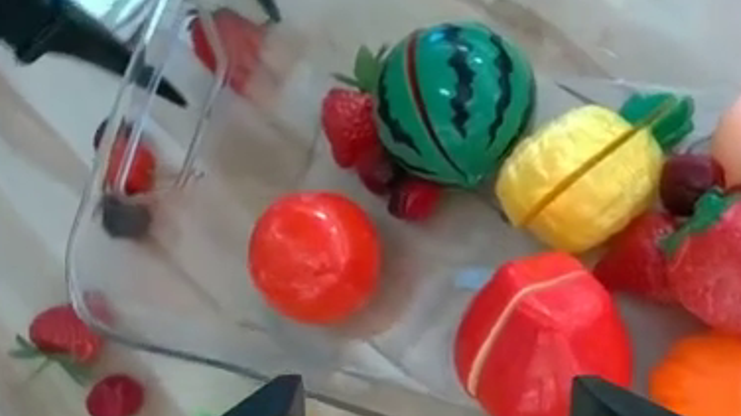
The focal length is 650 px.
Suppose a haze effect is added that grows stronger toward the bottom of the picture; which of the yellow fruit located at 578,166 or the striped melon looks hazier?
The yellow fruit.
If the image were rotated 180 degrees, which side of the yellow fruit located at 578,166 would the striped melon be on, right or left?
Right.
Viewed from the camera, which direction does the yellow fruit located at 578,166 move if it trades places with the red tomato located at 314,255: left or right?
Left.
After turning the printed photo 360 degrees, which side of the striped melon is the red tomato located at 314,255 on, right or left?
Left.
